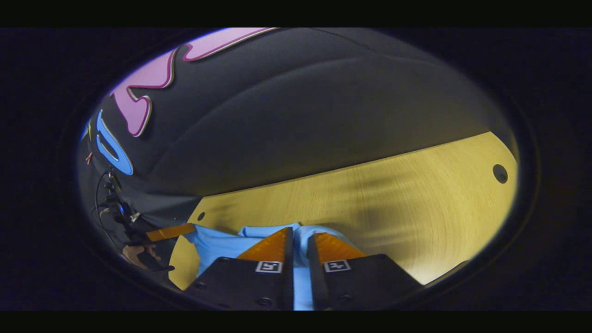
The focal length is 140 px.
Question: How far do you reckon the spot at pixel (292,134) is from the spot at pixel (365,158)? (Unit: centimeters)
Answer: 17.6cm.

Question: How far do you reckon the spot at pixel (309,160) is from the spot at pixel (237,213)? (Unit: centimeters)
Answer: 28.1cm.

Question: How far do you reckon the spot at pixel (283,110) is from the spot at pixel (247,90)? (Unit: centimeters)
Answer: 6.3cm.

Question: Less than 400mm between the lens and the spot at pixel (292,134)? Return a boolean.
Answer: True

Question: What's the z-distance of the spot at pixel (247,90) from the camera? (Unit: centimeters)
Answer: 14.0cm.

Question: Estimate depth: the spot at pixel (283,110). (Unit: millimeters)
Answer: 178mm.

